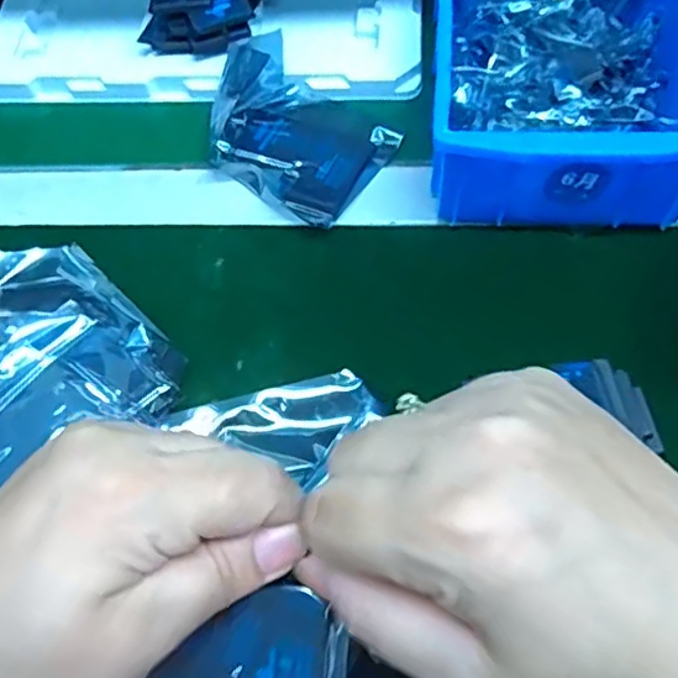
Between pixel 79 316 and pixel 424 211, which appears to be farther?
pixel 424 211

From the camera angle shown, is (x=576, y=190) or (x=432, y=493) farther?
(x=576, y=190)

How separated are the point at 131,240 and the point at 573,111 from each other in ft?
0.791

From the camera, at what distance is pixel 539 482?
0.143 meters

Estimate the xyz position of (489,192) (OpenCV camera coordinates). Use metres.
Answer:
(0.072, -0.070, 0.353)

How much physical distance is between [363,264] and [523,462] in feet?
0.785

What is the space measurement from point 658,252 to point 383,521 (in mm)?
278

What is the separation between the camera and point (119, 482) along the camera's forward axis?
0.538 feet

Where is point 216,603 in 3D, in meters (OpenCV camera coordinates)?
(-0.032, 0.069, 0.177)

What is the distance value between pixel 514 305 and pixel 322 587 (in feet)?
0.708

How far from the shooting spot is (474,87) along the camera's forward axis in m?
0.393

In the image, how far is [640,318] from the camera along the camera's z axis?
0.348 meters

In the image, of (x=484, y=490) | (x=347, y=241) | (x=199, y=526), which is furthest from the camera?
(x=347, y=241)

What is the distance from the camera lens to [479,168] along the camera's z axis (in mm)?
339

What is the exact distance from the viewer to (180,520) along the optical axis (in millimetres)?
163

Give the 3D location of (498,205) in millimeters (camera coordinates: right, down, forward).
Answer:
(78, -65, 362)

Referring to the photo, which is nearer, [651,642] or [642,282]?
[651,642]

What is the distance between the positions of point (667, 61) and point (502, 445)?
308 millimetres

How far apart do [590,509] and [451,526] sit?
0.096 feet

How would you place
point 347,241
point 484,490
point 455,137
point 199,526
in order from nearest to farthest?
point 484,490, point 199,526, point 455,137, point 347,241

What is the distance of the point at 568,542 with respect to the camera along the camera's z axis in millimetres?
140

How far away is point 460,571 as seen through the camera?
140 mm

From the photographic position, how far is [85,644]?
0.498ft
